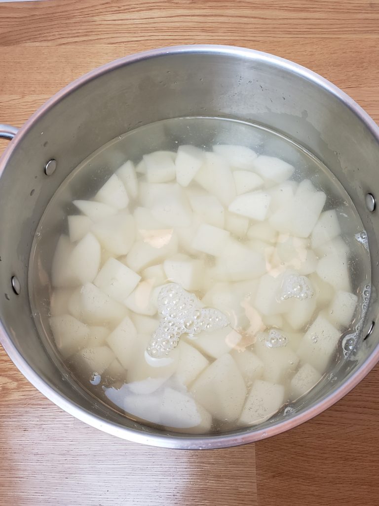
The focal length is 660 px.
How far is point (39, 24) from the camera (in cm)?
45.2
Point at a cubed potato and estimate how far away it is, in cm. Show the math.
Position in the image: (221, 389)
Edge pixels: (217, 358), (224, 421)
Apparent size = √((224 − 217)² + (421 − 358)²) = 63 px
Physical size ≈ 3.7 cm
Distance = focal length × physical size ÷ apparent size = 660 × 3.7 ÷ 63 = 38.8 cm
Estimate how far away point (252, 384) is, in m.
0.390
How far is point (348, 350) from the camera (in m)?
0.398
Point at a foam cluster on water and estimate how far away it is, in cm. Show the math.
Position in the image: (180, 319)
Edge pixels: (146, 349), (216, 309)
Apparent size = √((216 − 146)² + (349 − 309)²) = 81 px
Physical size ≈ 5.0 cm
Distance = focal length × physical size ÷ apparent size = 660 × 5.0 ÷ 81 = 40.7 cm
